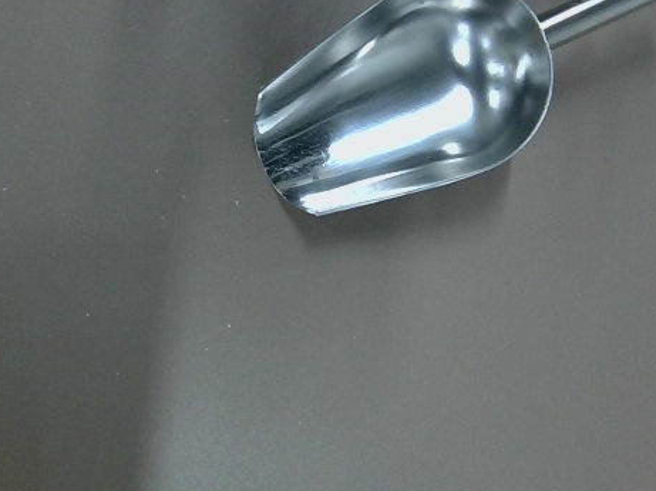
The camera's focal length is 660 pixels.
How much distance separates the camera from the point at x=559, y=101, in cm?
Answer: 36.1 centimetres.
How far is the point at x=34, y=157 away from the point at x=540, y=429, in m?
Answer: 0.300 metres.
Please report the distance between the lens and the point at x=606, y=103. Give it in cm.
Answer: 36.4 centimetres.
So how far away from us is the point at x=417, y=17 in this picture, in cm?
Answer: 32.0 centimetres.
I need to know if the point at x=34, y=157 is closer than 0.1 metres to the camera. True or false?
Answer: False.
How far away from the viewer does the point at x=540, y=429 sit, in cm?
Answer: 36.0 centimetres.
